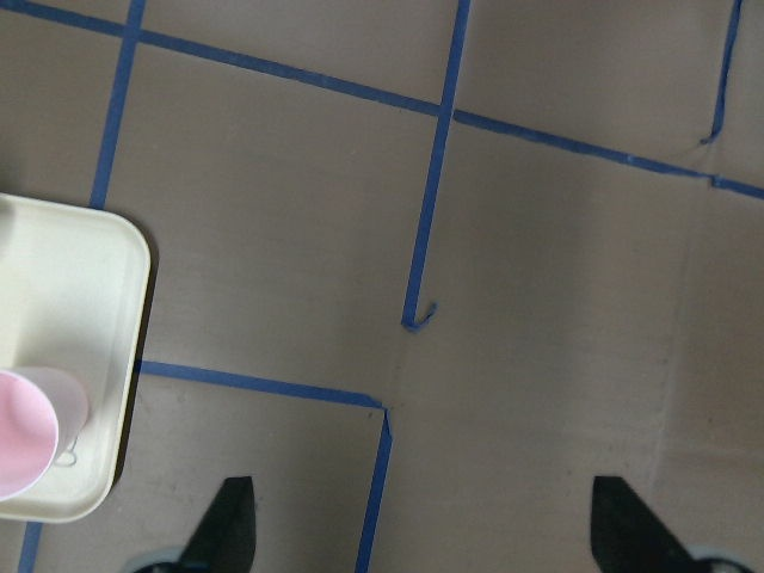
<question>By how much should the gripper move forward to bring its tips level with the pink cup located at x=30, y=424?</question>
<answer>About 0.220 m.</answer>
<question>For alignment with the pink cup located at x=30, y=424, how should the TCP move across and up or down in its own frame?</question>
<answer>Left 0.264 m; down 0.063 m.</answer>
